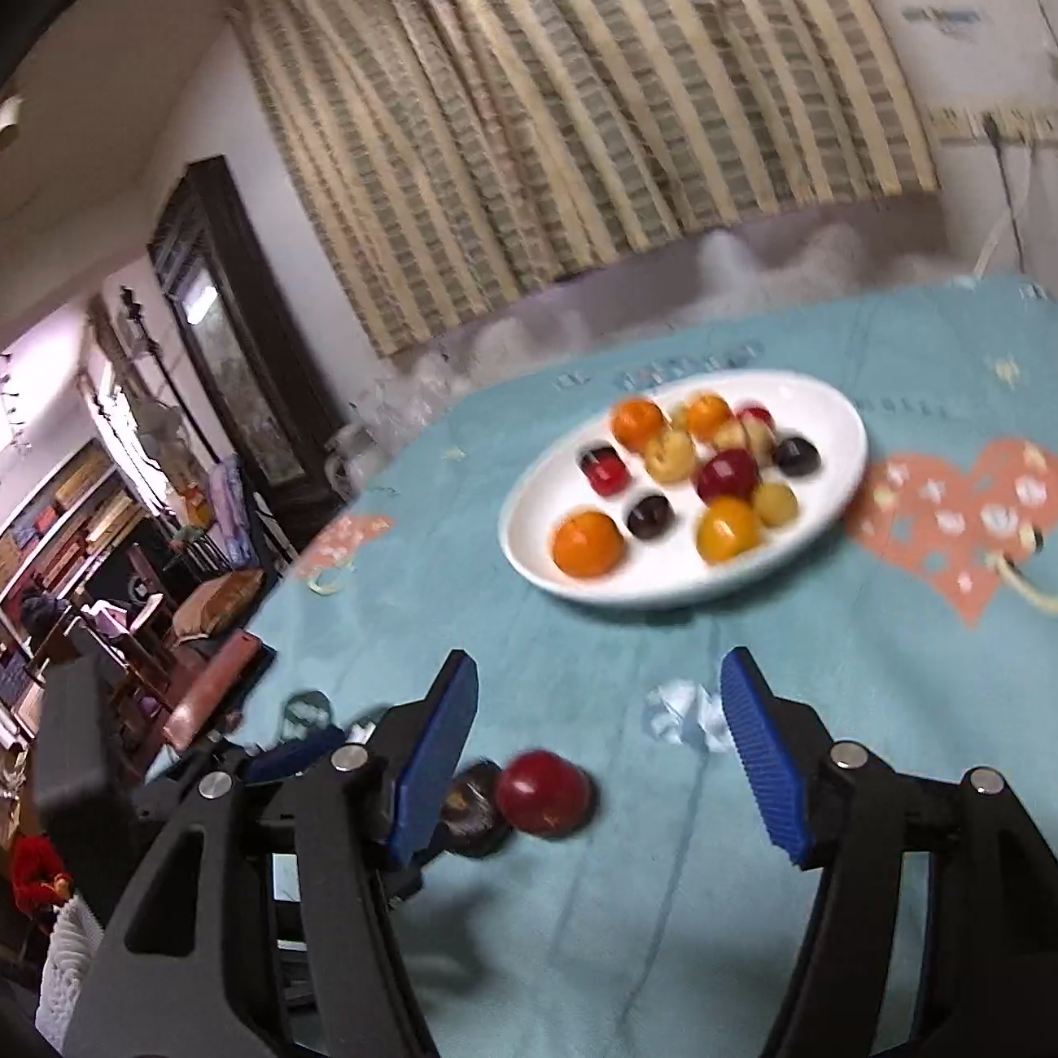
What distance separates the plate from the camera?
1. 37.4 centimeters 2. 25.0 centimeters
=> 1
which one is more distant the red apple at (543, 795) or the tan round fruit at (670, 453)
1. the red apple 2. the tan round fruit
=> 2
width of the tan round fruit at (670, 453)?
1. 6.0 centimeters 2. 3.7 centimeters
=> 2
